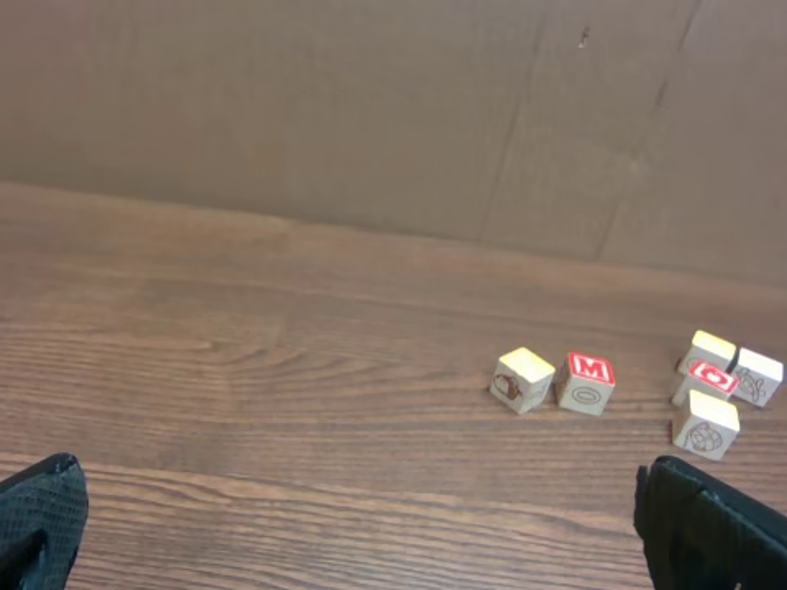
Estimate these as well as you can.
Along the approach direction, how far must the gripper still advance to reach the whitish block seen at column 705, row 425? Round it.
8 inches along the approach axis.
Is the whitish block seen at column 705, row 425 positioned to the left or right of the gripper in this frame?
From what I can see, right.
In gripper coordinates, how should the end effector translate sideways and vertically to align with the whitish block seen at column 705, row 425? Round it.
Go 9 inches to the right and 6 inches down.
